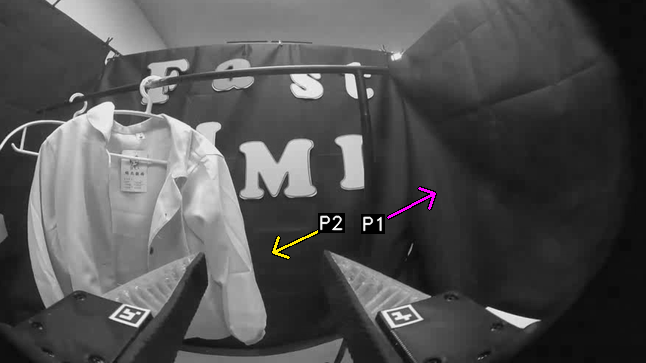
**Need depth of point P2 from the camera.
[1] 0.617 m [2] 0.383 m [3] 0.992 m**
3

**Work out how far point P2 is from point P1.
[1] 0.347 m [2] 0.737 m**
2

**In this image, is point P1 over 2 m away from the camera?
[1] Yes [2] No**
2

